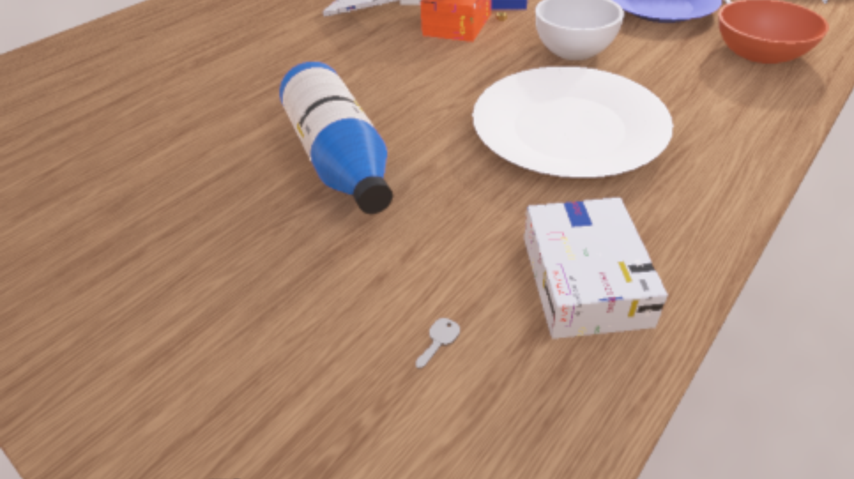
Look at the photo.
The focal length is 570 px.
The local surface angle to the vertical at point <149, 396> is 90°.
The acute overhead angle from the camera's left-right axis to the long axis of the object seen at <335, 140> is 66°.
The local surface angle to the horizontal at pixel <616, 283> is 0°.
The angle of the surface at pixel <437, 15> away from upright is 0°.
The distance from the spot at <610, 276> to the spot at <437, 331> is 12.6 cm.
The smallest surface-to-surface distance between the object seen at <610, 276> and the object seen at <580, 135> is 5.1 cm.
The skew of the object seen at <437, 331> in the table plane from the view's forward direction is 38°.
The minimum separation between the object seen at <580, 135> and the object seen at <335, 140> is 9.4 cm.
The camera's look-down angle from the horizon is 45°.
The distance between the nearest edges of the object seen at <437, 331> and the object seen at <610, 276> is 6.3 cm.
